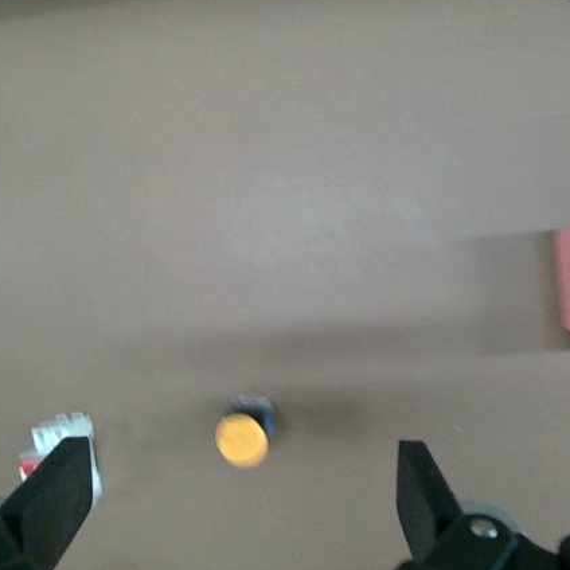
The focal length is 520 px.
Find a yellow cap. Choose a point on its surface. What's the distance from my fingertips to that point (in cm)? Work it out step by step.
Where the fingertips would meet: pixel (250, 453), depth: about 16.4 cm
Yellow cap: pixel (241, 437), depth: about 42.8 cm
Forward = object depth - fingertip depth = 42.8 - 16.4 = 26.4 cm
Right of the fingertips: about -2.5 cm
Down from the fingertips: about 8.3 cm
Straight-line distance = sqrt(forward^2 + right^2 + down^2) = sqrt(26.4^2 + (-2.5)^2 + 8.3^2) = 27.8 cm
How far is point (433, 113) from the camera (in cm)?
48.6
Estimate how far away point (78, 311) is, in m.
0.514
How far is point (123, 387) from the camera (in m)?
0.510
